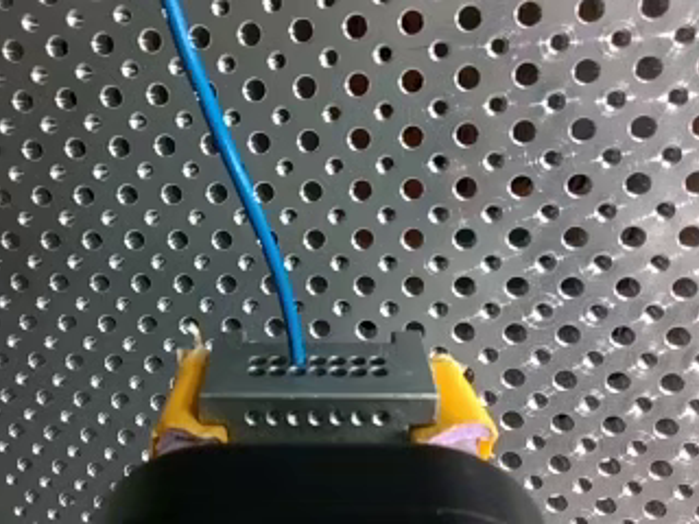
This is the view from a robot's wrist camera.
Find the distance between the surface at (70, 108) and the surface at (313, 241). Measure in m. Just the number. 0.12
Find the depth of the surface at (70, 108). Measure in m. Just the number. 0.27
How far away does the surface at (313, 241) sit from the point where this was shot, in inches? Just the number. 11
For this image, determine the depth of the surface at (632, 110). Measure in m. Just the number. 0.24
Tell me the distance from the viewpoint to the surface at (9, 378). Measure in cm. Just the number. 32
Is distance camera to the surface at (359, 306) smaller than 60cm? Yes
